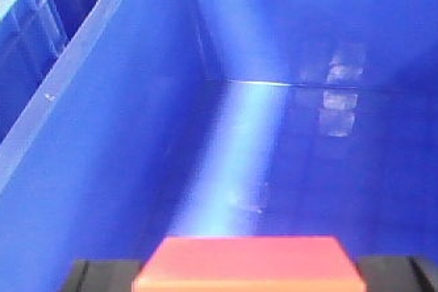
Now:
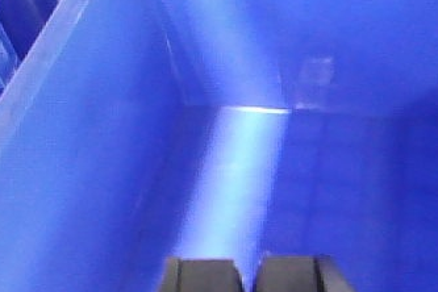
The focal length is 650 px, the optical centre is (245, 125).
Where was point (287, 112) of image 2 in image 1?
[290, 85]
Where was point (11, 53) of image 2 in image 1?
[61, 31]
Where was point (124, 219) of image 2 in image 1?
[154, 162]
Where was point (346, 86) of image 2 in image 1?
[340, 61]
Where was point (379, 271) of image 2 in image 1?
[364, 204]
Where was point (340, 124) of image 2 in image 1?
[335, 95]
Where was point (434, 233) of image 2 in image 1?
[411, 175]
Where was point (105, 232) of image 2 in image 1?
[140, 168]
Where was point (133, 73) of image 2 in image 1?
[164, 42]
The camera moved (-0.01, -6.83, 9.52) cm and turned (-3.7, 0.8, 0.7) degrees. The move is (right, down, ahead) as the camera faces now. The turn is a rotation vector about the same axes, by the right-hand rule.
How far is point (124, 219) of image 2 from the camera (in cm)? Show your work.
In image 1: (154, 162)
Lens distortion: small
Without the rotation = (154, 162) rotated by (3.7, -0.8, -0.7) degrees = (145, 121)
Shift in y = 121 - 219 = -98 px
Pixels from centre = 121 - 125 = -4 px
Depth = (focal length * move down - pixels from centre * move ahead) / shift = (650 * (-6.83) - (-4) * 9.52) / (-98) = (-4439.5 - (-38.08)) / (-98) = -4401.42 / (-98) = 44.9 cm
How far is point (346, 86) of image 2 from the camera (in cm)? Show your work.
In image 1: (340, 61)
Lens distortion: small
Without the rotation = (340, 61) rotated by (3.7, -0.8, -0.7) degrees = (330, 17)
Shift in y = 17 - 86 = -69 px
Pixels from centre = 17 - 125 = -108 px
Depth = (focal length * move down - pixels from centre * move ahead) / shift = (650 * (-6.83) - (-108) * 9.52) / (-69) = (-4439.5 - (-1028.16)) / (-69) = -3411.34 / (-69) = 49.4 cm
